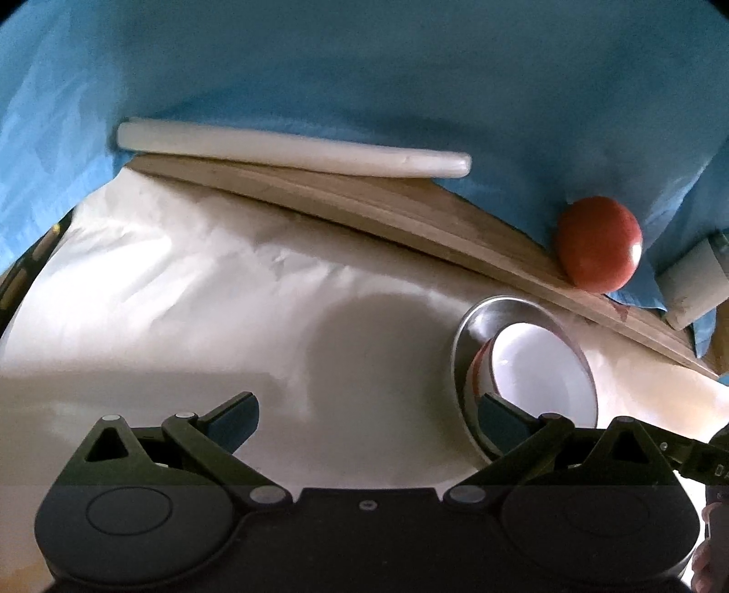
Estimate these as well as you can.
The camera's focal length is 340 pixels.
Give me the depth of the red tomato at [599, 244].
~7.3 inches.
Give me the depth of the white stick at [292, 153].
~7.1 inches.
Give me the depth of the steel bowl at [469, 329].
~7.7 inches.
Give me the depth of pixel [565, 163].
~7.8 inches.
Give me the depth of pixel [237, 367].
~7.5 inches.
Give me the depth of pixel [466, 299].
~10.1 inches.
